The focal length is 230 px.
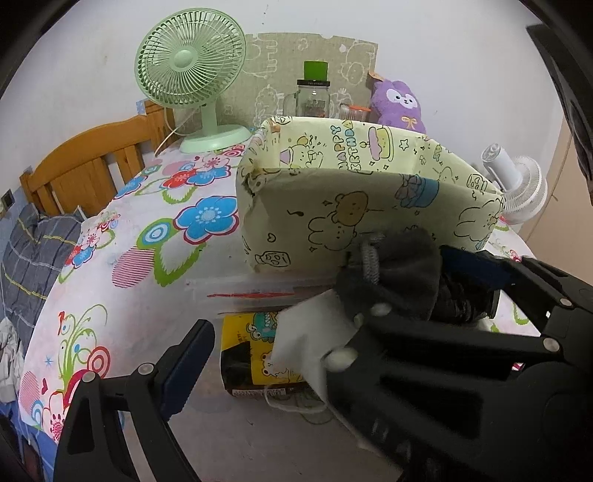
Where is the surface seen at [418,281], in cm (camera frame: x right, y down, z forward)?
(5.9, 1.1, 10.2)

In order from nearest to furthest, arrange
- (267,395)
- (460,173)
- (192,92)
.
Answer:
(267,395) → (460,173) → (192,92)

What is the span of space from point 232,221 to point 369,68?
1.887ft

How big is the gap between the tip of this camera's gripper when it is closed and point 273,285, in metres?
0.03

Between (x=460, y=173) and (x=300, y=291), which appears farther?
(x=460, y=173)

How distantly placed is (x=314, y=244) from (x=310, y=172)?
4.7 cm

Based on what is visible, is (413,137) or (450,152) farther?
(413,137)

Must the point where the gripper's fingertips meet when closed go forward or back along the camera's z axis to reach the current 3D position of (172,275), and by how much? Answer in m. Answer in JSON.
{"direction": "forward", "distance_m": 0.055}

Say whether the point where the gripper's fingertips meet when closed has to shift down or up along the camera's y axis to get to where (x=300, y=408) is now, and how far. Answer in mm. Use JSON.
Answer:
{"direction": "down", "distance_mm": 55}

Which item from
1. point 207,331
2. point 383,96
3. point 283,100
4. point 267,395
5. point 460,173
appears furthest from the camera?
point 283,100

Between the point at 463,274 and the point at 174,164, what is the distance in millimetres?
479

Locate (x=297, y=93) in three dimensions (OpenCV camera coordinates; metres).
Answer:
(-0.004, -0.356, 0.397)

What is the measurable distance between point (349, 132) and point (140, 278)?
0.875 ft

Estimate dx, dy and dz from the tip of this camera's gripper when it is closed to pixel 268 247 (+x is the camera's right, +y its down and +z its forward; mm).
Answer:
(-19, -42, 9)

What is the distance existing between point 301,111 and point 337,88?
190 mm

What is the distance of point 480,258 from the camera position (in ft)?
0.34

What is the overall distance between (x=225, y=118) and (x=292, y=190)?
22.82 inches

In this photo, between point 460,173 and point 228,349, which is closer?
point 228,349

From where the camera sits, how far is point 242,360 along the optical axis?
0.12 m

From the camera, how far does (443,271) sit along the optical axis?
141 mm

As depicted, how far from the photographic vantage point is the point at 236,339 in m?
0.12

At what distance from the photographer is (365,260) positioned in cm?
10.9

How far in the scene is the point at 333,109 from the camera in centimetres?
52.9

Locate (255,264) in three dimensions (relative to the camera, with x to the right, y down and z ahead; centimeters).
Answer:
(-3.0, 0.4, 15.7)

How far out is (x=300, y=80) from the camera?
369 mm

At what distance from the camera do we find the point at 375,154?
0.24 metres

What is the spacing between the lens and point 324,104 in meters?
0.40
